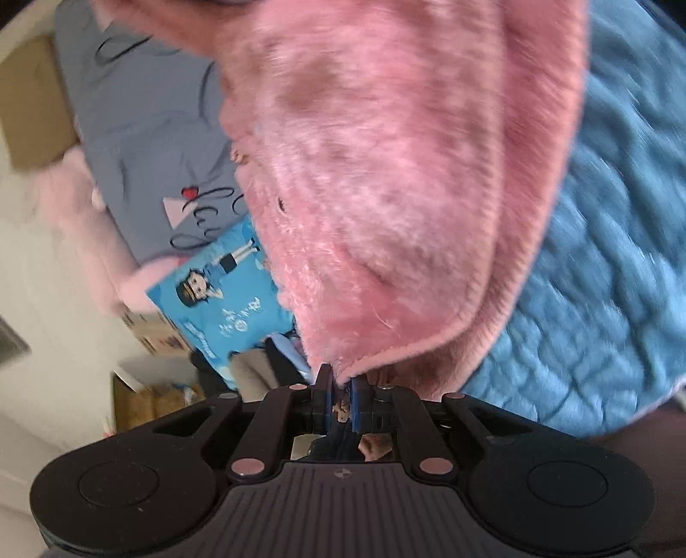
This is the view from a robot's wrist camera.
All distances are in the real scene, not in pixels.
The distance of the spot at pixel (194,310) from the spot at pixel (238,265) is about 18.8 cm.
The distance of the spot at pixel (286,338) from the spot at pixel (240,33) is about 70.1 cm.
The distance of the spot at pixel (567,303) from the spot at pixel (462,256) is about 4.4 cm.
